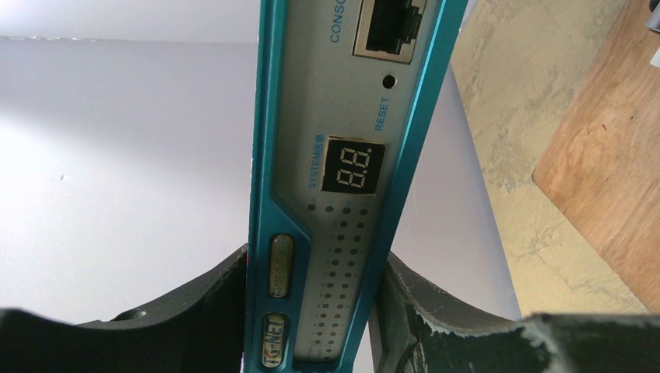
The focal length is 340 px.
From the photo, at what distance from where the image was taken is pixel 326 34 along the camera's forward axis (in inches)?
2.74

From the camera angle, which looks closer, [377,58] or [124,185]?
[377,58]

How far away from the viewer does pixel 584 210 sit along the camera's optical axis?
352 mm

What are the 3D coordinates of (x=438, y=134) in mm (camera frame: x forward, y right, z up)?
(622, 193, 103)

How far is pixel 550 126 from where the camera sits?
0.409 m

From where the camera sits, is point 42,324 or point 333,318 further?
point 333,318

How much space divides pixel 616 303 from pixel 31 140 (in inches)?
32.77

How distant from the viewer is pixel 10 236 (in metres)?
0.476

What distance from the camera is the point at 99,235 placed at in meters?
0.485

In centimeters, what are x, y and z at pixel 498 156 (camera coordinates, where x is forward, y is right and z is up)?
(51.8, 25.5, 5.1)

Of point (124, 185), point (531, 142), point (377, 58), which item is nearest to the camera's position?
point (377, 58)

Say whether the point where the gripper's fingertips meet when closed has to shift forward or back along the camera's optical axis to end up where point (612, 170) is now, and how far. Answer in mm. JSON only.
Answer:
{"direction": "forward", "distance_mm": 170}

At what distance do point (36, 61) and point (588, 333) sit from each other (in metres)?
0.847

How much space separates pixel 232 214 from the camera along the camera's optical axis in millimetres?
516

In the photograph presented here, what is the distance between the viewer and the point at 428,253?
0.523m

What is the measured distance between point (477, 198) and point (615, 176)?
258 millimetres

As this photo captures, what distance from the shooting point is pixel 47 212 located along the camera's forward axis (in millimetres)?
494

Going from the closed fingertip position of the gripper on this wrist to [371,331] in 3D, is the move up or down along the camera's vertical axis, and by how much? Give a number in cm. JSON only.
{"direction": "down", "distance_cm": 2.8}

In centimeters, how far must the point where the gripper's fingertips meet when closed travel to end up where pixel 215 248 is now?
38.7

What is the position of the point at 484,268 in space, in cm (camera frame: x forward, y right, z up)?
(52.1, 23.4, -12.4)

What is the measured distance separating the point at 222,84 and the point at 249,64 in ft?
0.221

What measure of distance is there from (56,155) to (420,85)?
657 millimetres

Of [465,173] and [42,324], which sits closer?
[42,324]

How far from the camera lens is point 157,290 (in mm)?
459

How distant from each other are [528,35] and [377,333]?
48.7 centimetres

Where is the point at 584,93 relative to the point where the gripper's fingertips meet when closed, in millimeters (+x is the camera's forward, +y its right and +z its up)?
(200, 271, 126)

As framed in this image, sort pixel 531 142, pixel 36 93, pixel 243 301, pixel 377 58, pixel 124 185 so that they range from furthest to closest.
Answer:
pixel 36 93 > pixel 124 185 > pixel 531 142 > pixel 243 301 > pixel 377 58
